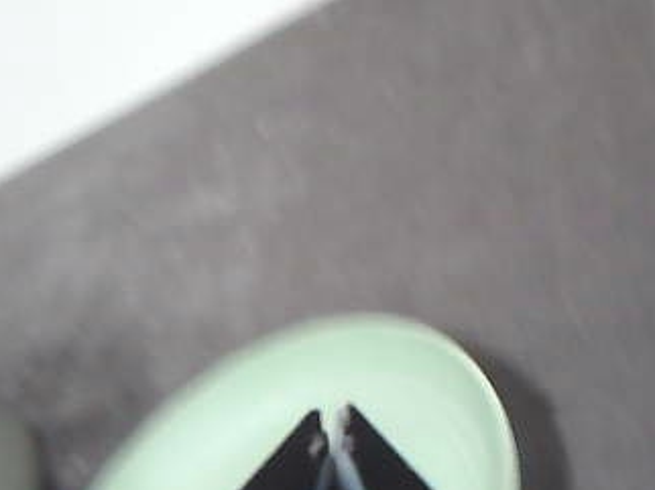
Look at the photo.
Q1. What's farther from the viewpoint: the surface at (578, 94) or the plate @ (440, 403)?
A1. The surface at (578, 94)

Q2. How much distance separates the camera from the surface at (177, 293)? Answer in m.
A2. 0.527 m

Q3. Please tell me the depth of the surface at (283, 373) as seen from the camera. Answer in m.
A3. 0.390 m

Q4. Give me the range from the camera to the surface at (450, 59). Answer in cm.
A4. 56.4 cm

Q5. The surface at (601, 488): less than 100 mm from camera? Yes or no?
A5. No

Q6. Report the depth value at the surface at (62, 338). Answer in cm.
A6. 56.5 cm

